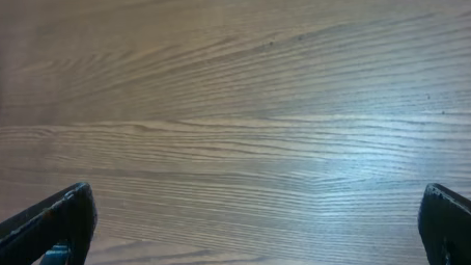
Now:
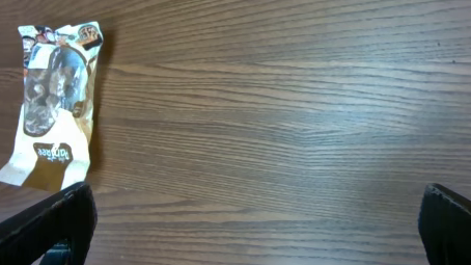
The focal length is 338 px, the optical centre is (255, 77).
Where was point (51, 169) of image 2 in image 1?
hidden
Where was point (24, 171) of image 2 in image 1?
hidden
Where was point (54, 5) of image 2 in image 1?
[85, 69]
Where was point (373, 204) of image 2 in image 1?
[382, 248]
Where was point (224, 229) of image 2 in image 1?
out of view
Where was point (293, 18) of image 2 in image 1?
[300, 77]
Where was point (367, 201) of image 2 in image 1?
[376, 245]
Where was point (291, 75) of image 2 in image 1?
[299, 127]
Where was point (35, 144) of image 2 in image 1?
hidden
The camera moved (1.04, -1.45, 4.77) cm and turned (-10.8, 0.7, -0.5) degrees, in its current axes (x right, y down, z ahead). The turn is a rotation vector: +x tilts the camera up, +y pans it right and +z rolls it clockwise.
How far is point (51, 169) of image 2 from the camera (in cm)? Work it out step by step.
Match in image 1: hidden, so can't triangulate
Depth ≈ 45.9 cm
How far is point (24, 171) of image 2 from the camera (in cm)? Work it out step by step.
Match in image 1: hidden, so can't triangulate
Depth ≈ 46.7 cm
